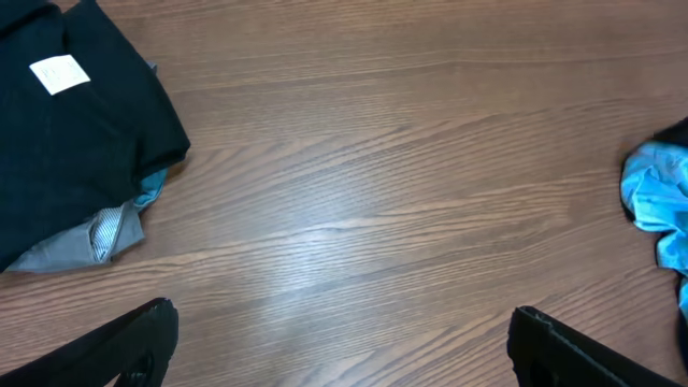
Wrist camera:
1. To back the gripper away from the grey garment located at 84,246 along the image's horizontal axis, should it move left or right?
right
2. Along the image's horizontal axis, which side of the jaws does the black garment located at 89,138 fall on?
left
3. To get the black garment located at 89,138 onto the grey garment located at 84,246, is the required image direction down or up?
down
